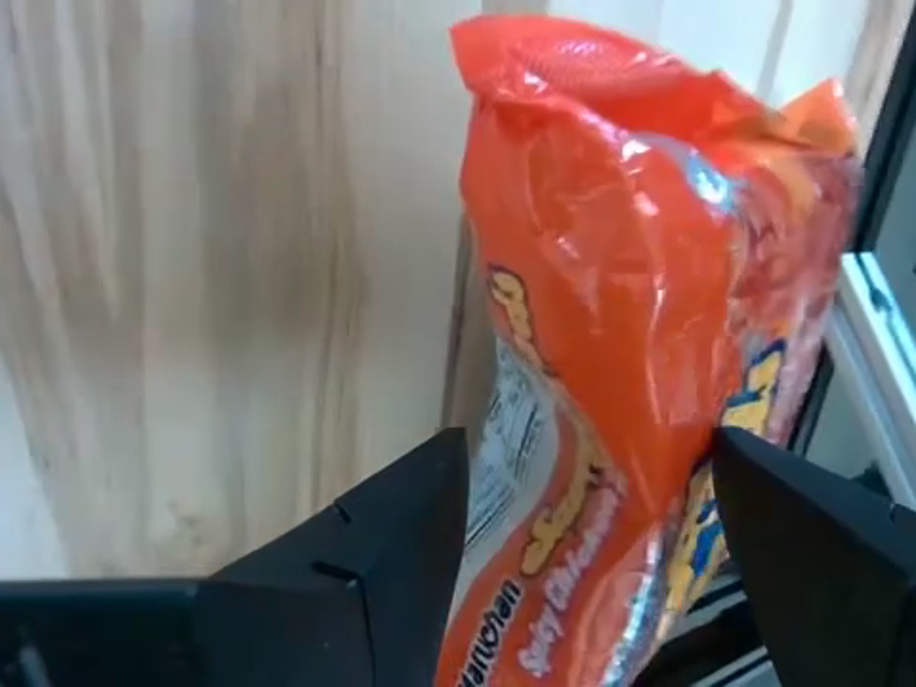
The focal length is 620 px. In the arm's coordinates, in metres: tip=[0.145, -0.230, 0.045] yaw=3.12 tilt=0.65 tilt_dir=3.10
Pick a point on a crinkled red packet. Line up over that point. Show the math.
Crinkled red packet: pixel (636, 325)
Going straight down, the gripper lands at: (592, 457)
Offset right in the picture: about -0.009 m (measured parallel to the ground, though from here the point appears right of the landing spot)
Offset up in the picture: about 0.031 m
Picture right, in the arm's axes = (cos(yaw), sin(yaw)) = (cos(3.12), sin(3.12)) = (-1.000, 0.022)
Picture up, in the arm's axes = (-sin(yaw), cos(yaw)) = (-0.022, -1.000)
Move = offset right * picture right + offset up * picture up = -0.009 * (-1.000, 0.022) + 0.031 * (-0.022, -1.000) = (0.008, -0.031) m
New position = tip + move = (0.145, -0.230) + (0.008, -0.031) = (0.153, -0.261) m
Length of the move = sqrt(0.008^2 + (-0.031)^2) = 0.032 m
Lined up already (within 0.02 m)? 0.032 >= 0.02, so no
